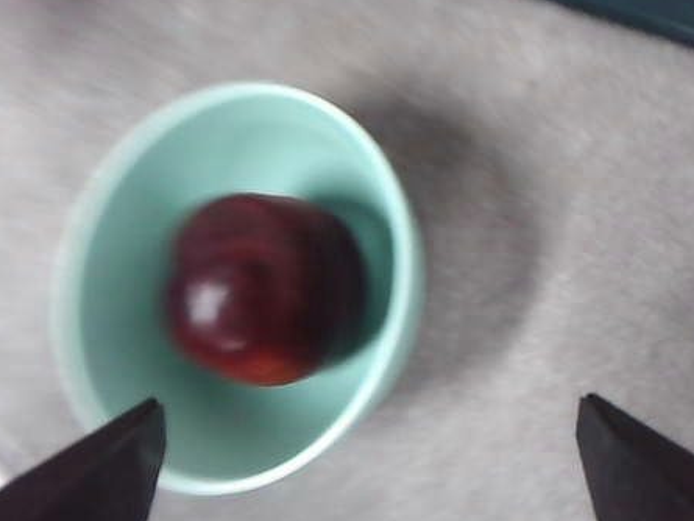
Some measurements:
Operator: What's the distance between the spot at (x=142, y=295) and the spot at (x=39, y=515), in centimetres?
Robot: 17.4 cm
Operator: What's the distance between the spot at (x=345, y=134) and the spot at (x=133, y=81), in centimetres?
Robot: 14.6 cm
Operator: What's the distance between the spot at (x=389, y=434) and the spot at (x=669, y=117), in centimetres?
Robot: 13.5 cm
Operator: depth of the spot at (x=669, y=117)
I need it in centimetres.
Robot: 21.3 cm
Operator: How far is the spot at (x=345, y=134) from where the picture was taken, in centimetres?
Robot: 21.2 cm
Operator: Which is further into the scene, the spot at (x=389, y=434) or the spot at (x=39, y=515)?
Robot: the spot at (x=389, y=434)
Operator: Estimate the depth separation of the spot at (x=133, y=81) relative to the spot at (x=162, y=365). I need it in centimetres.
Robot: 6.8 cm
